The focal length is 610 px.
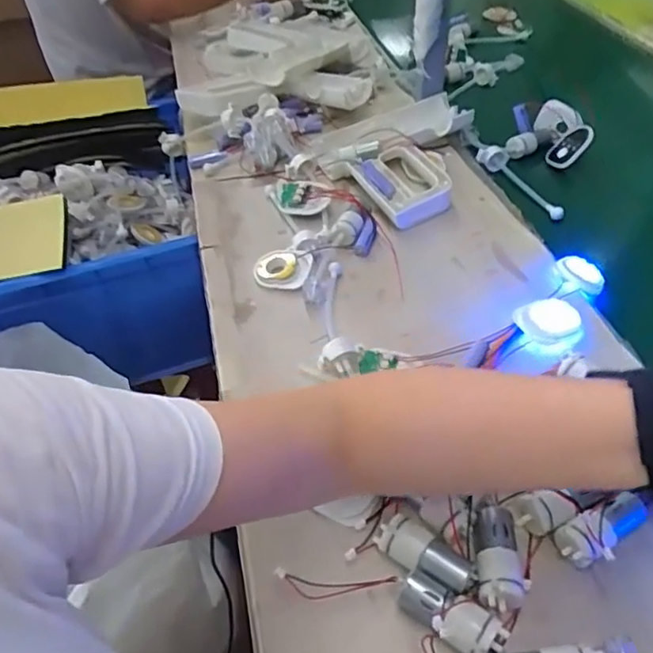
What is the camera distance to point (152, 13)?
1.176 metres

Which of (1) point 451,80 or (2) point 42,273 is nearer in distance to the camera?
(2) point 42,273

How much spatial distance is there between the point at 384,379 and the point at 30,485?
0.661ft

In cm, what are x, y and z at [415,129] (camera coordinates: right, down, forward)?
(11.0, -24.4, 75.5)

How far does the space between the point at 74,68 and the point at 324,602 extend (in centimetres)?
124.3

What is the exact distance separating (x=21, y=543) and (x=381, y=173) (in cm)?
57.2

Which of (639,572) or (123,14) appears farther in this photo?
(123,14)

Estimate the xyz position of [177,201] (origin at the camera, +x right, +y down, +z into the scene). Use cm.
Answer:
(-20.5, -17.2, 83.9)

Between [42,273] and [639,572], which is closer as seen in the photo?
[639,572]

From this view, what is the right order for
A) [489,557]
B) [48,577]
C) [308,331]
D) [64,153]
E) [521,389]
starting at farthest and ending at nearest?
[64,153], [308,331], [489,557], [521,389], [48,577]

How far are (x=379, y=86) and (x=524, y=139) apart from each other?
25.2cm

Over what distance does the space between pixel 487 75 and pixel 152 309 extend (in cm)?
61.3

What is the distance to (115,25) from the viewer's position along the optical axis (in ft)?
3.621

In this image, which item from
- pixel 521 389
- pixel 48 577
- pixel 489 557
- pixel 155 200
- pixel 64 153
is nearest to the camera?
pixel 48 577

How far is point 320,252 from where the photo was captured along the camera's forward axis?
24.29 inches

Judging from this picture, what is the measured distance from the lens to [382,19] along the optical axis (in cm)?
171.3

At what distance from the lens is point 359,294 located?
23.03 inches

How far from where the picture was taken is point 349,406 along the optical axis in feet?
1.179

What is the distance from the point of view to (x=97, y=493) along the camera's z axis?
0.246 m

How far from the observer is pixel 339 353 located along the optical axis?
50.6cm

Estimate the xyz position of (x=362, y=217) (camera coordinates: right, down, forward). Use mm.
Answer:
(39, -117, 653)

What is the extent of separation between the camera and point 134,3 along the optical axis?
3.793ft
